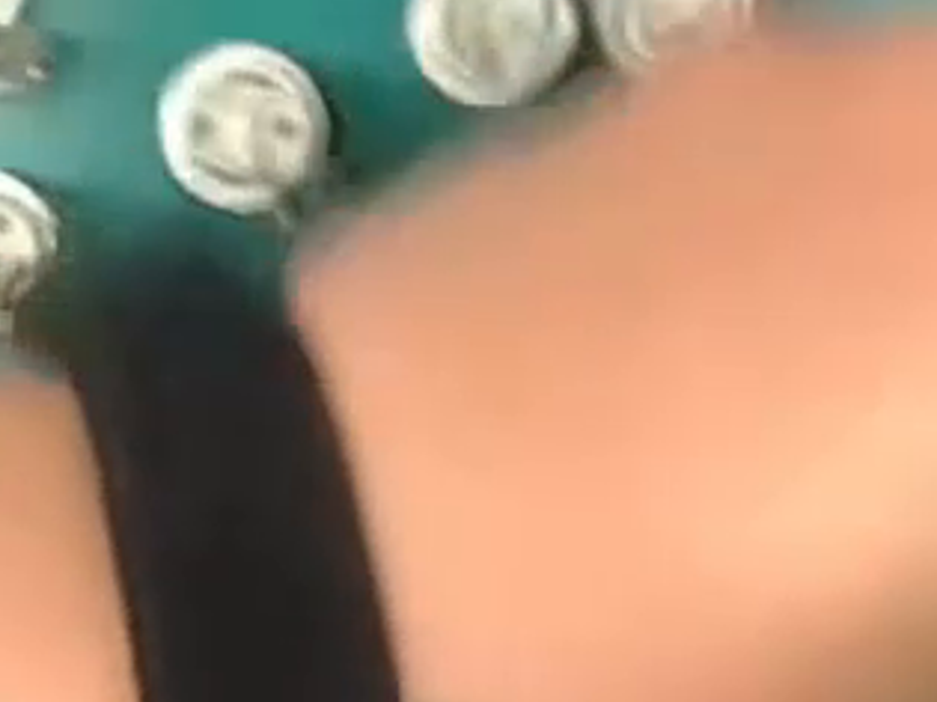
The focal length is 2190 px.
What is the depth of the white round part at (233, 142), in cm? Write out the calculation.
Endpoints: (154, 127), (334, 127)
Actual span ≈ 2.4 cm
Span in the image = 334 - 154 = 180 px
Depth = focal length * actual span / span in the image = 2190 * 2.4 / 180 = 29.2 cm
